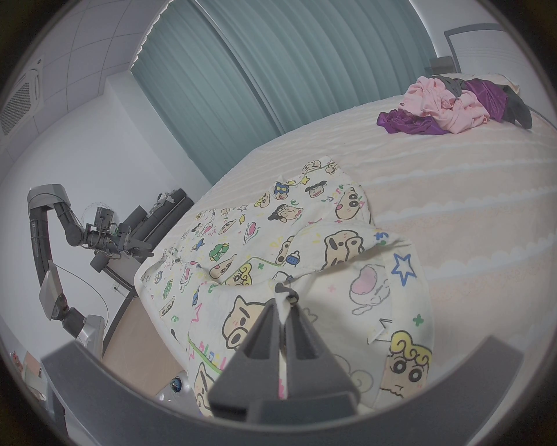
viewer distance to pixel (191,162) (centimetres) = 208.0
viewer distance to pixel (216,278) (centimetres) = 21.0
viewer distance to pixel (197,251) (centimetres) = 32.4
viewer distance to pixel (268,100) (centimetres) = 126.2
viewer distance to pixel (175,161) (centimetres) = 188.7
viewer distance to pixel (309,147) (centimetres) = 50.0
